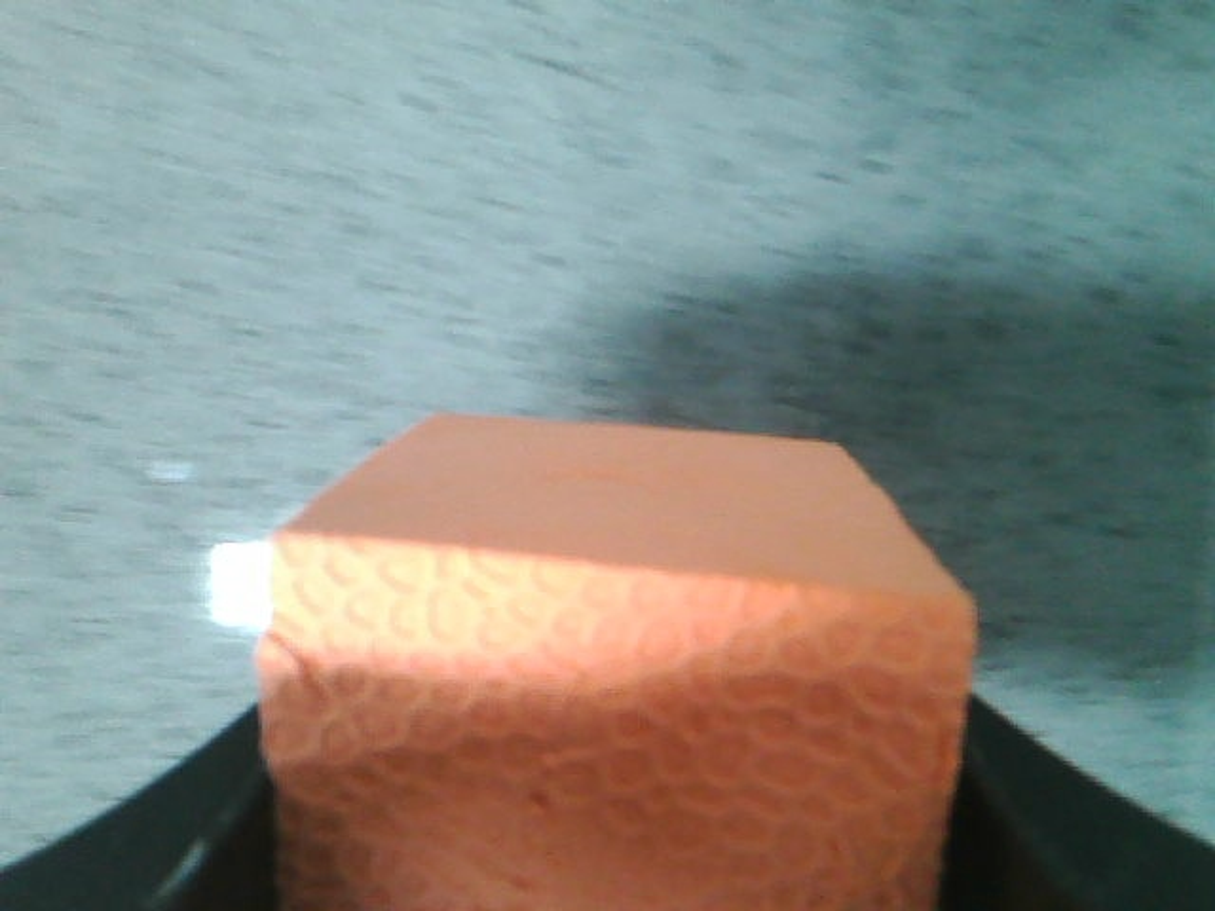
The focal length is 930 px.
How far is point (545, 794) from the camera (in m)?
0.08
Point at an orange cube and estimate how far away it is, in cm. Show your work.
Location: (619, 644)
Opposite edges: (257, 663), (971, 663)
Size in the image = 971 − 257 = 714 px
Physical size ≈ 6.1 cm
Depth = focal length × physical size ÷ size in the image = 930 × 6.1 ÷ 714 = 7.9 cm
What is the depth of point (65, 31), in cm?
19.2
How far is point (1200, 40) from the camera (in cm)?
15.9
